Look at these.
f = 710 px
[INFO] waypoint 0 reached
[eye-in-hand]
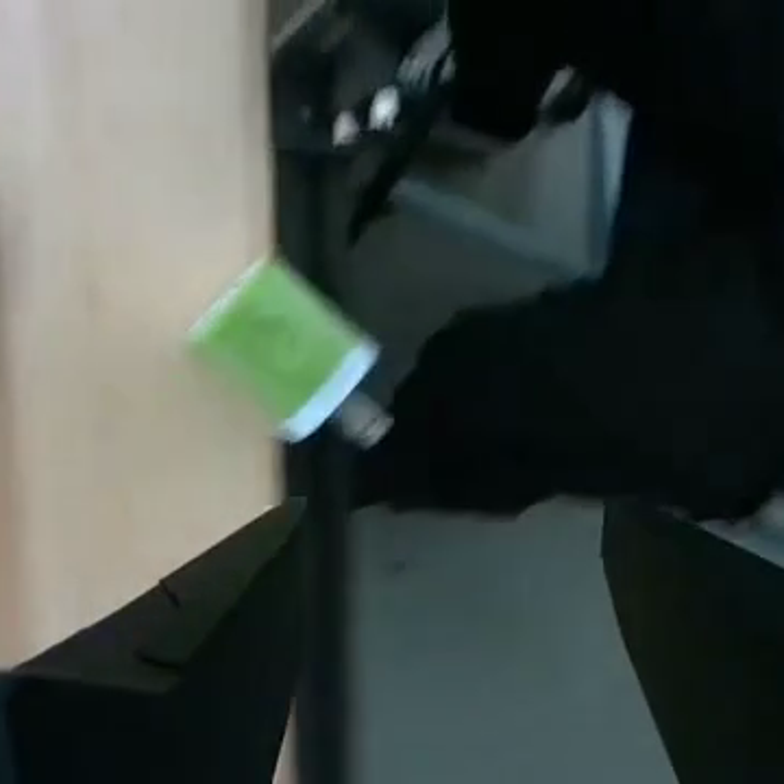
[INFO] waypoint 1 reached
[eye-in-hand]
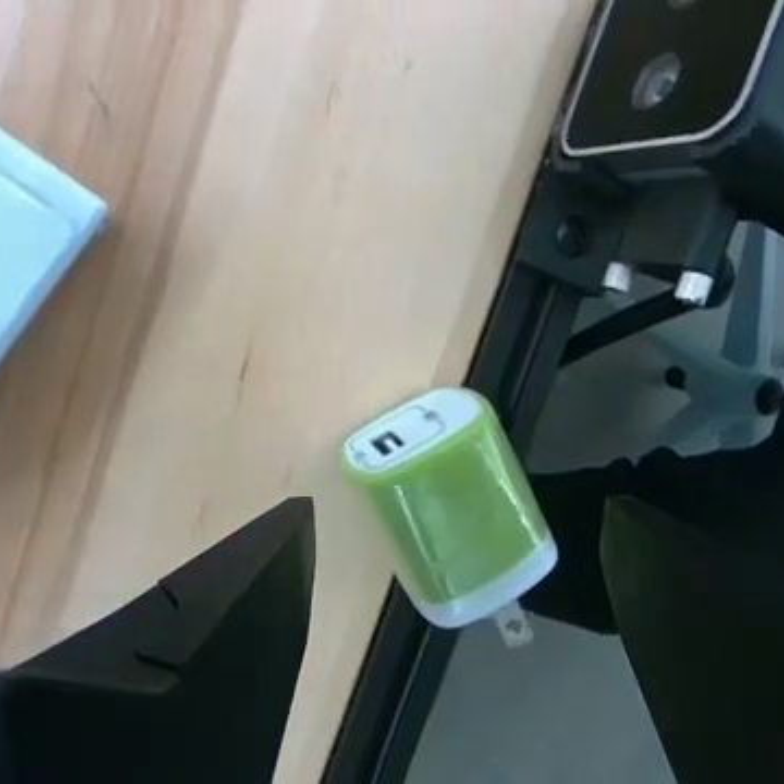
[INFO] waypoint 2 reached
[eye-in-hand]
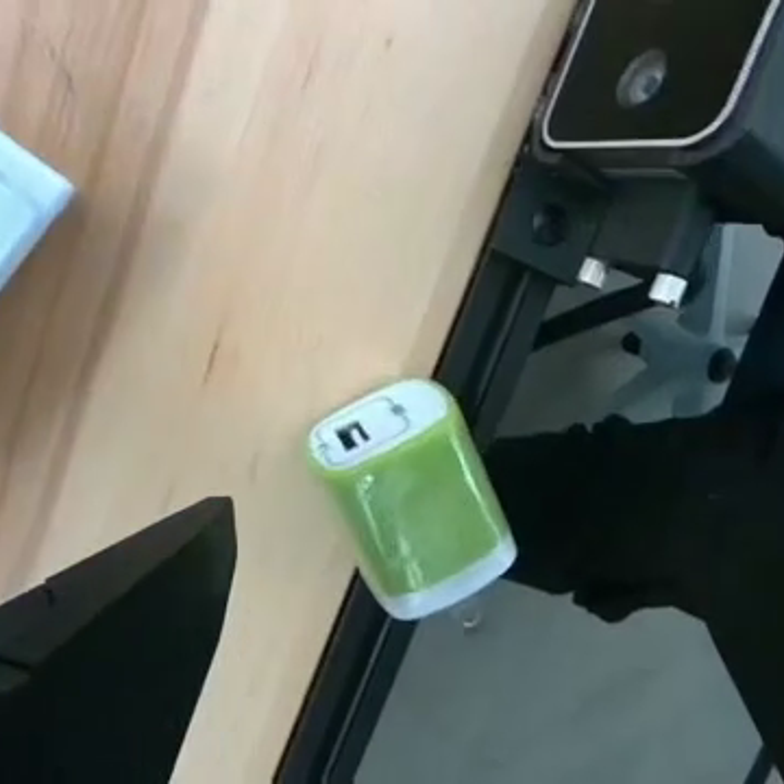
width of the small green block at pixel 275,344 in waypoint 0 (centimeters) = 3.6
